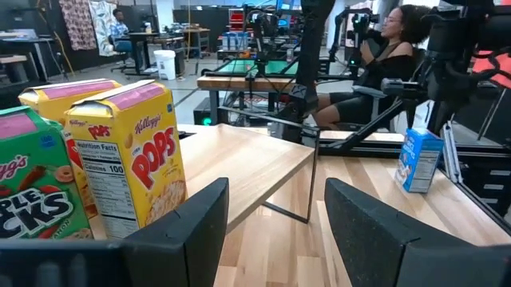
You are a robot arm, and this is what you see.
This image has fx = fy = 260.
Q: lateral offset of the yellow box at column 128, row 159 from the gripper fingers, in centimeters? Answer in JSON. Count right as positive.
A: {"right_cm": -10.2}
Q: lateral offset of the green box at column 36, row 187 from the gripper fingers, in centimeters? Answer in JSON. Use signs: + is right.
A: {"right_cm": -14.0}
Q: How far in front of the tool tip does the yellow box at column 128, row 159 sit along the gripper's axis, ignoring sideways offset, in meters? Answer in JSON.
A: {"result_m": 0.071}
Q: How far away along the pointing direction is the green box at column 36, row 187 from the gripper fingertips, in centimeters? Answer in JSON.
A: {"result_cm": 3.6}
